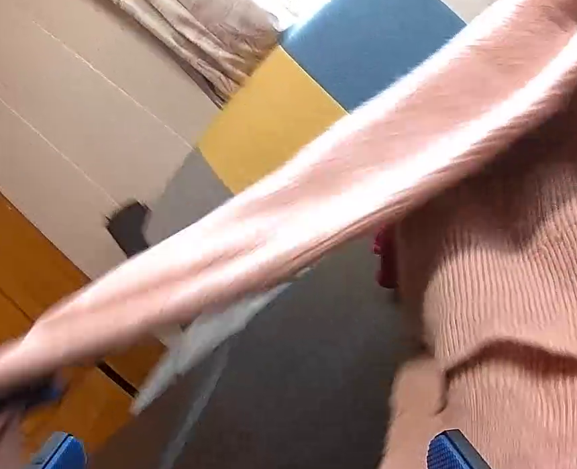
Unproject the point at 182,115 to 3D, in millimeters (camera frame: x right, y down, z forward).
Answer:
(-460, -548, 1784)

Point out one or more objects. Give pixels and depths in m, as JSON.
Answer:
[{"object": "white wall", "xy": [39, 69], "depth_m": 1.775}]

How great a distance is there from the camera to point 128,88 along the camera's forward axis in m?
1.772

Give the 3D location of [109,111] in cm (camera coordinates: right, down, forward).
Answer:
(-83.8, -62.8, 182.2)

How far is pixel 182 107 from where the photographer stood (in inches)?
69.67

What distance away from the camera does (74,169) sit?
6.354 feet

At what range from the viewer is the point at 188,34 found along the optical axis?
5.486ft

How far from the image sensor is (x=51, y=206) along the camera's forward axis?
201.5 cm

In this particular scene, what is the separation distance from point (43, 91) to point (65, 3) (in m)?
0.491

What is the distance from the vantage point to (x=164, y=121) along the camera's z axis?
1801 mm

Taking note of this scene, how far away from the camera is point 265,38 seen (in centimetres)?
170.2

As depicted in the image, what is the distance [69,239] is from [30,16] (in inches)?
51.24

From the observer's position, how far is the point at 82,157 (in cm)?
191.2

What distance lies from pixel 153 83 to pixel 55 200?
33.46 inches
